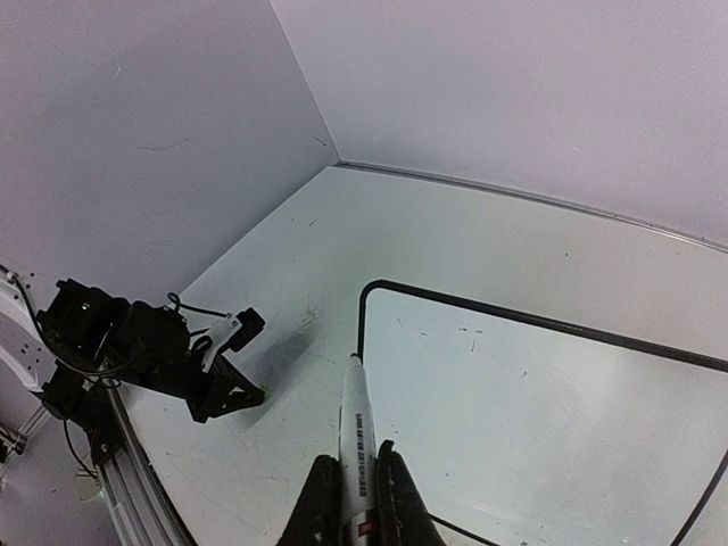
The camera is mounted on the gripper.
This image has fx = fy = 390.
Tell me the distance between the camera and the spot at pixel <304, 27>.
About 729 mm from the camera.
Which object lies further away from the lens, the spot at pixel <280, 514> or the spot at pixel <438, 373>?
The farther one is the spot at pixel <280, 514>.
What's the depth to the spot at pixel <394, 46>?
Somewhere near 616 mm.
Tell me the distance between the camera and the spot at pixel <211, 240>.
Around 846 mm.
What depth would a depth sensor at the camera report for the spot at pixel <604, 29>?
Its depth is about 351 mm.
Say the depth of the spot at pixel <336, 399>.
Estimated at 472 mm.
